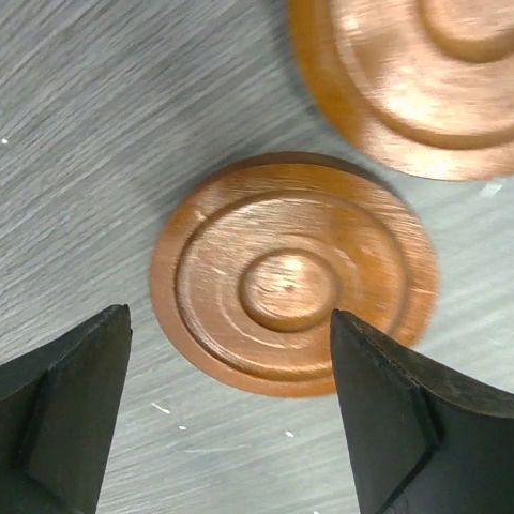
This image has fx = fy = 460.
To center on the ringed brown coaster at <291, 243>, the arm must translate right.
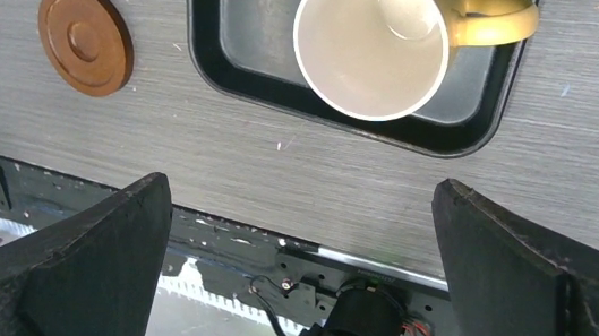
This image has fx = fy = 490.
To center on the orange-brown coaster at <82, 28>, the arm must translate left.
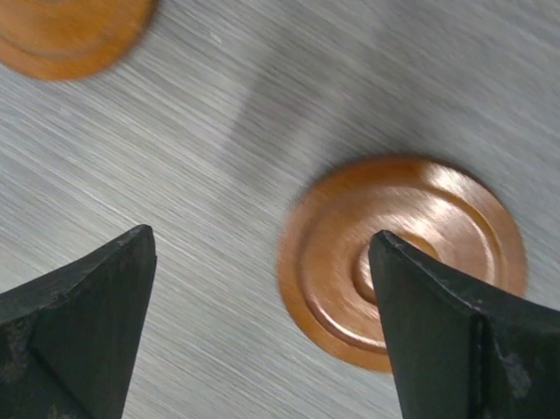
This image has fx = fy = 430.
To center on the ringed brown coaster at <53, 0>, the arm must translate left.
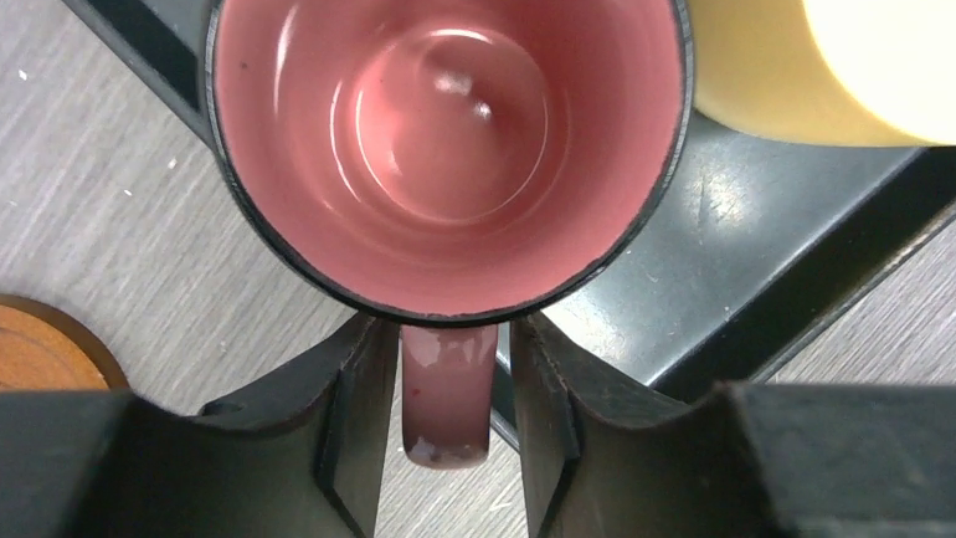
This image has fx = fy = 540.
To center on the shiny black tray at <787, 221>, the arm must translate right.
